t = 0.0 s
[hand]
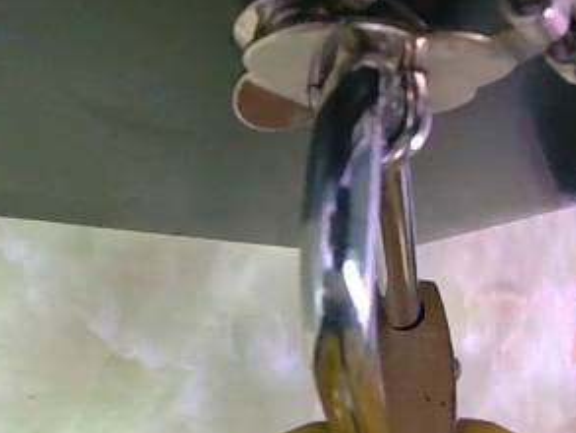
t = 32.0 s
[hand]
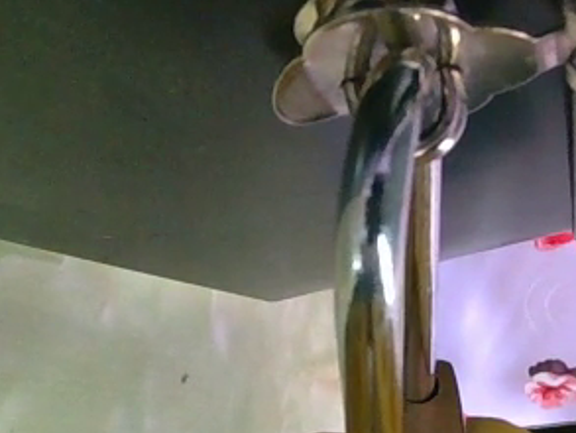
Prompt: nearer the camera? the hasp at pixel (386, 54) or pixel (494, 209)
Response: hasp at pixel (386, 54)

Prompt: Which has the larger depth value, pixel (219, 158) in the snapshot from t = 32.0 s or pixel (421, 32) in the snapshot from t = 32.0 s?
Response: pixel (219, 158) in the snapshot from t = 32.0 s

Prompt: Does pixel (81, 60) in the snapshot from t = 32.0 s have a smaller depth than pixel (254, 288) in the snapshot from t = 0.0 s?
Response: Yes

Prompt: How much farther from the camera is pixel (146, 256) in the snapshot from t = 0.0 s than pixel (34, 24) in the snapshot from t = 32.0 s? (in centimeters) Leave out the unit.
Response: 9.9

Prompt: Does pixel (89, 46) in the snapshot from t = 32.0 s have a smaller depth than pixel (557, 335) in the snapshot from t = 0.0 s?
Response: Yes

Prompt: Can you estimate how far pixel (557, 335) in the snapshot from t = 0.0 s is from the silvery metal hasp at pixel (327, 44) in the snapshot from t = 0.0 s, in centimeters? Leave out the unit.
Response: 42.3

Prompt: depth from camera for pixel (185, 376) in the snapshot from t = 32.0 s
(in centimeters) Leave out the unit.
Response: 23.3

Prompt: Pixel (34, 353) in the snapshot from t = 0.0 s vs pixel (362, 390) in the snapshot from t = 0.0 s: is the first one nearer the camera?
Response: No

